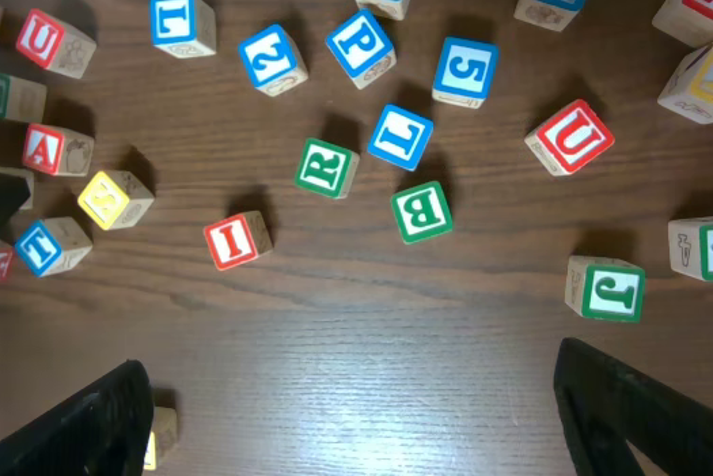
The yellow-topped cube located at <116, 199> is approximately 4.0 cm in width.
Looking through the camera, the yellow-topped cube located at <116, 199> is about 29.3 cm away.
